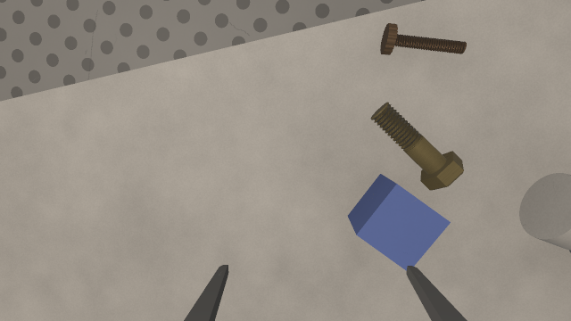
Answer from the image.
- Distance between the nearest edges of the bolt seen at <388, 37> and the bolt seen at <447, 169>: 2.4 centimetres
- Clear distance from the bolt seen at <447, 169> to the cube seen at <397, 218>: 0.8 centimetres
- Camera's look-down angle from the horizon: 82°
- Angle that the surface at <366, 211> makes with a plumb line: 0°
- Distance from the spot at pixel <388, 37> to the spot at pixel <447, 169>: 6.9 centimetres
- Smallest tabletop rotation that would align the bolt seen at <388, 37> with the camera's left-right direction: 8°
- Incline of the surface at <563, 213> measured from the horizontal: 90°
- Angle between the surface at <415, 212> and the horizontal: 0°
